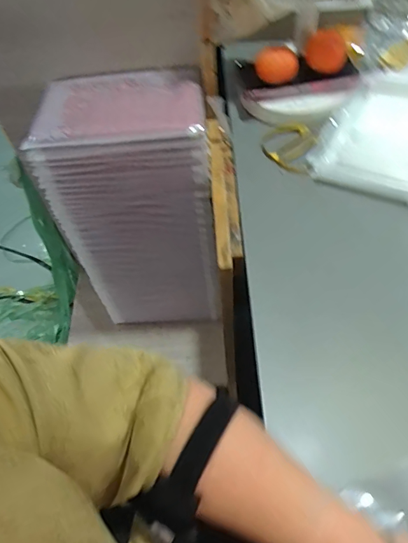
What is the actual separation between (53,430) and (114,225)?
437mm

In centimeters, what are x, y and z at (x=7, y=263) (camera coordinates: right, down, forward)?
(-65.7, -2.7, 145.9)

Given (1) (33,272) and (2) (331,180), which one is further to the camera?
(1) (33,272)

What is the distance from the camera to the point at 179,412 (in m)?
0.313

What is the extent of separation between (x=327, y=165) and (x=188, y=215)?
0.680 ft

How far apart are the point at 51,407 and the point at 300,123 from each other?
513 millimetres

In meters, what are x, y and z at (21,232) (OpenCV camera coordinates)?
(-0.603, -0.129, 1.438)

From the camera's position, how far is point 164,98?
560mm

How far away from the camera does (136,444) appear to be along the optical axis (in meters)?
0.309

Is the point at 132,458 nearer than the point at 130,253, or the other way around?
the point at 132,458

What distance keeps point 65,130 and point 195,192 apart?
0.185 metres

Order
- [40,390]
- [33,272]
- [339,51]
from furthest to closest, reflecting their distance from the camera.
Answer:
[33,272] → [339,51] → [40,390]

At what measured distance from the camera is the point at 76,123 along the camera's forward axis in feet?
1.841

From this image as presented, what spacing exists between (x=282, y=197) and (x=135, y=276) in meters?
0.311

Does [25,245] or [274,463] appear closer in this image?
[274,463]

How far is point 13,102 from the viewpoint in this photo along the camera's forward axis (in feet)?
2.361

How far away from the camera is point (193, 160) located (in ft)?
1.827

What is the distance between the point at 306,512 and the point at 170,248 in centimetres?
47.1

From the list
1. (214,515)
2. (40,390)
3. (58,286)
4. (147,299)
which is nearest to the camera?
(40,390)

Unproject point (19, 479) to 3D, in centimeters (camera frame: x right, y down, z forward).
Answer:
(-9.1, 10.3, 21.4)

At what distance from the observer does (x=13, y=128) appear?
0.774 meters

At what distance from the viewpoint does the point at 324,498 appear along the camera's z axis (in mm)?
305

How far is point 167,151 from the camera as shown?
0.547 m
